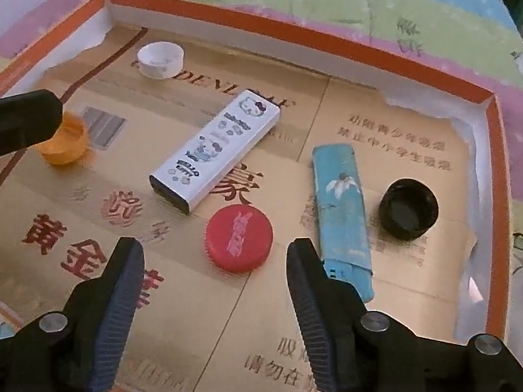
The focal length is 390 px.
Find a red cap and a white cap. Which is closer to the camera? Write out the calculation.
Red cap: at (239, 237), depth: about 16.3 cm
White cap: at (160, 59), depth: about 25.2 cm
Compare the depths: 16.3 < 25.2
Closer to the camera: red cap
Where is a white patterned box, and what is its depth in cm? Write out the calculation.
Pixel: (215, 150)
Endpoints: (199, 131), (234, 165)
Apparent span = sqrt((234 - 199)^2 + (165 - 131)^2) = 49 px
Actual span: about 2.6 cm
Depth = focal length * actual span / apparent span = 390 * 2.6 / 49 = 20.7 cm
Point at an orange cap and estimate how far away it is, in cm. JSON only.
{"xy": [65, 142], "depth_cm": 20.2}
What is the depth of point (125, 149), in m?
0.209
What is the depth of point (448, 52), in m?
0.290
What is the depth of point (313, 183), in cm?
19.5
